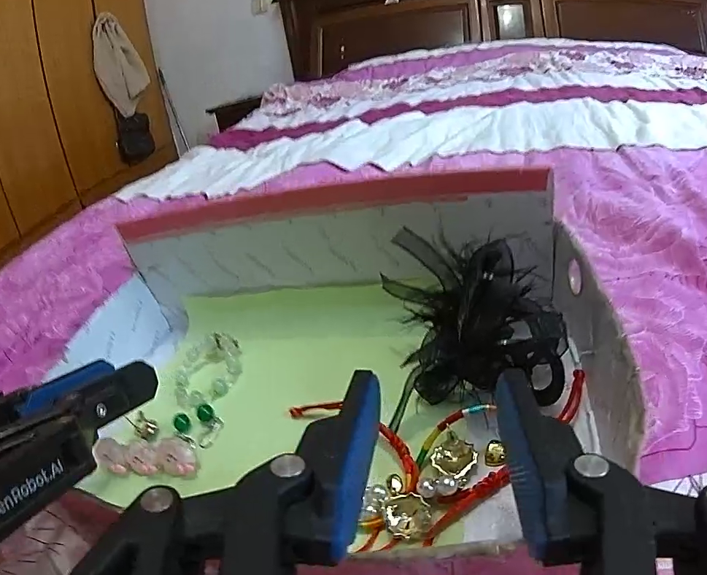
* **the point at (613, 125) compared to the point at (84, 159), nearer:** The point at (613, 125).
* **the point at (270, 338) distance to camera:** 26.6 centimetres.
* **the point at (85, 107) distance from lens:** 178.4 centimetres.
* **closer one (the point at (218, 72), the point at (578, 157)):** The point at (578, 157).
